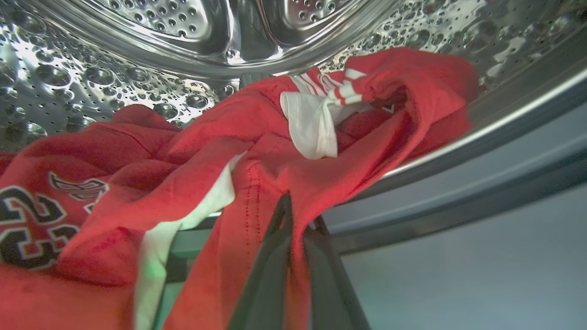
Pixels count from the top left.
real distance pixel 471,44 to pixel 466,43: 0.6 cm
pixel 471,44 observed depth: 23.8 cm
camera range to pixel 466,43: 24.3 cm
